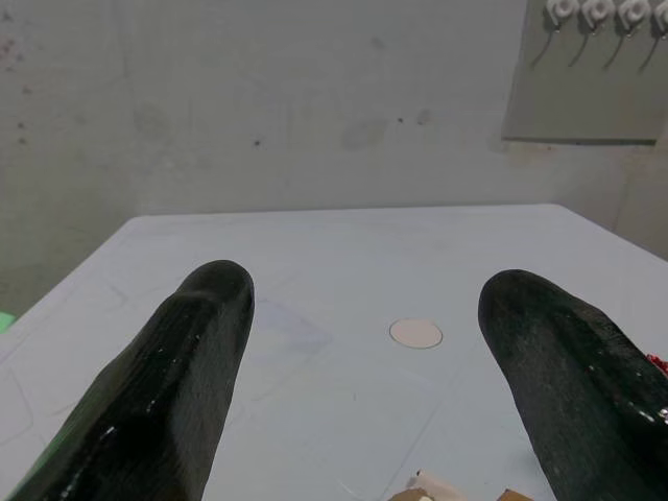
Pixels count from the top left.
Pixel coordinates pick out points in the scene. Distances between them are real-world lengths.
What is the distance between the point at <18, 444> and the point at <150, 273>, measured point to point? 26.9cm
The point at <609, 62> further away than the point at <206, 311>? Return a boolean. true
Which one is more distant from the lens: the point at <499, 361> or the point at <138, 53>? the point at <138, 53>
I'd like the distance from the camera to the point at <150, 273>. 53.4cm
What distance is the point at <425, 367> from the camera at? 36.2cm
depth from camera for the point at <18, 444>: 28.5cm
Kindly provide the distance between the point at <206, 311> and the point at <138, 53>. 72.0cm
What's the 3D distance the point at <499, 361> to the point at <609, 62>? 83.0cm
